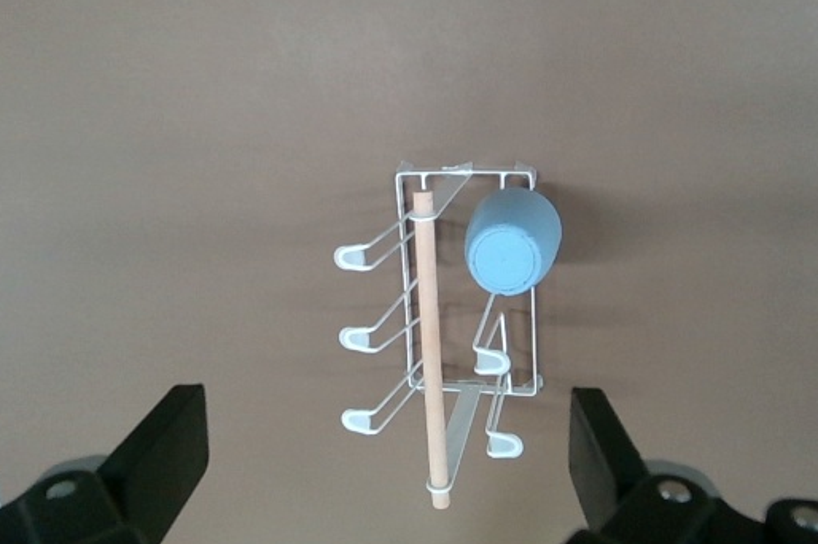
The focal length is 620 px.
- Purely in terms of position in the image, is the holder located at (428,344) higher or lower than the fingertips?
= Higher
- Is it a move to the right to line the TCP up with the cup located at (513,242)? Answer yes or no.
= Yes
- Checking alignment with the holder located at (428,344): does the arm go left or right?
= right
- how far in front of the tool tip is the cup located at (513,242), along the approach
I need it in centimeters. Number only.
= 27.1
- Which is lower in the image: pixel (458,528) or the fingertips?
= Pixel (458,528)
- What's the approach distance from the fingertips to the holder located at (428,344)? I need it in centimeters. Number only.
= 27.9
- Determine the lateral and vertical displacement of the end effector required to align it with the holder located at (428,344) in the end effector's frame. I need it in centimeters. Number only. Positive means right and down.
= 1.1, 7.4
